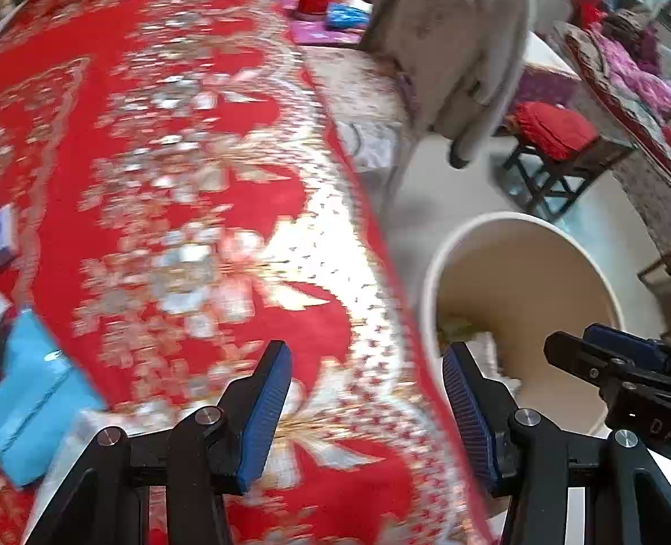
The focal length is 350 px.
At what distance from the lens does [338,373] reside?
203 millimetres

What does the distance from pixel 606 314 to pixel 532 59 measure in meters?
1.437

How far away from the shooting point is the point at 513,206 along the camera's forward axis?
4.333 feet

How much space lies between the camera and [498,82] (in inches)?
21.08

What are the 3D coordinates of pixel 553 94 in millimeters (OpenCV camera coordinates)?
(1040, -872, 1305)

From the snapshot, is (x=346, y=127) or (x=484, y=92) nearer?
(x=484, y=92)

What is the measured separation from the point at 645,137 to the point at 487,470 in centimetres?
225.0

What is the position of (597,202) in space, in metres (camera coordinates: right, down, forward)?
(1.391, -0.373, 1.468)

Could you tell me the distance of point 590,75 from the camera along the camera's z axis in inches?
59.91

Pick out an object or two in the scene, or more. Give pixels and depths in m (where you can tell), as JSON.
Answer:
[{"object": "red tablecloth", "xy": [188, 167], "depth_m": 0.255}, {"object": "blue pack", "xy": [23, 400]}]

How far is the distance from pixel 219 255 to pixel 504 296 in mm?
382

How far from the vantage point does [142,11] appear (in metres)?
0.386

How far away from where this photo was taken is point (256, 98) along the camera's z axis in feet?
0.987

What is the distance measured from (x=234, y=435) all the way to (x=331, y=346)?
13.7 centimetres

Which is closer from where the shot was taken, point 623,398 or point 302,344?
point 623,398

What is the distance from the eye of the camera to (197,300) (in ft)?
0.692

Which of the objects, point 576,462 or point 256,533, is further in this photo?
point 256,533

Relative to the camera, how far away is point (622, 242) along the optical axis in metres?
1.372
